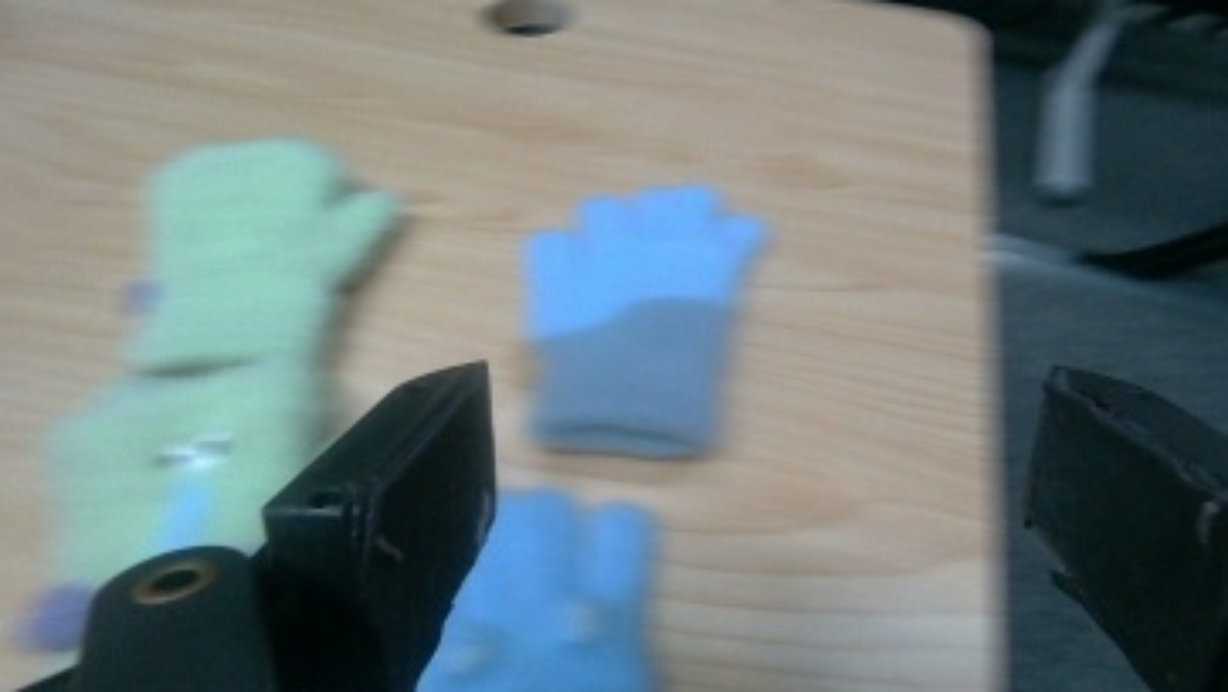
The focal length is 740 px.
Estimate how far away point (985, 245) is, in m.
0.303
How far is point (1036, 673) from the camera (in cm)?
79.6
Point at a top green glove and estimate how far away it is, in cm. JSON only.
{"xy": [266, 232], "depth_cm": 25.6}
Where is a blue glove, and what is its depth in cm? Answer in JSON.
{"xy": [636, 276], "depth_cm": 26.6}
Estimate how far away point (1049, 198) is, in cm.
128.3
